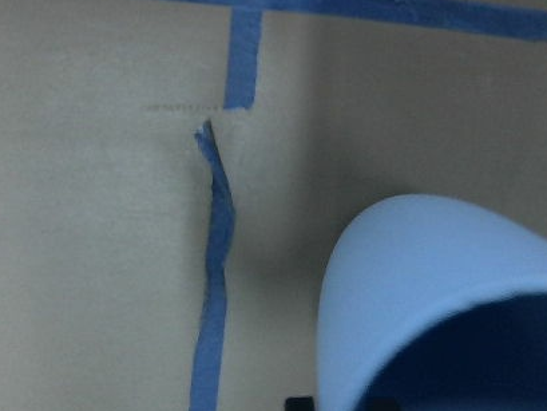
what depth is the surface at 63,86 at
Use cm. 20.4 cm
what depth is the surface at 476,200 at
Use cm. 21.7 cm
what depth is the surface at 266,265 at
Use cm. 21.9 cm
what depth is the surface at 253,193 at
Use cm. 21.4 cm
